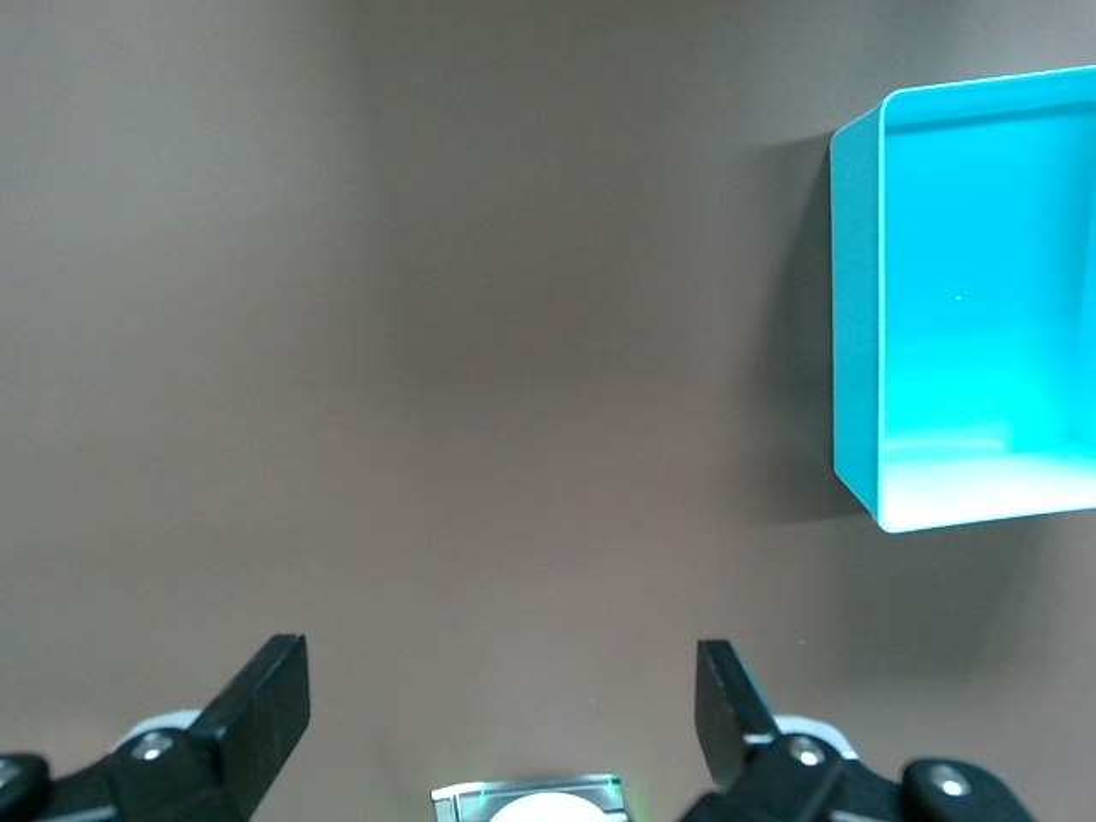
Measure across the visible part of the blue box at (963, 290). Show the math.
Actual size ≈ 32.3 cm
Edges: (963, 83), (963, 523)
Apparent size = 523 − 83 = 440 px
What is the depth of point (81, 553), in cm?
60.6
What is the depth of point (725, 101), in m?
0.528
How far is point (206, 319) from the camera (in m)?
0.557
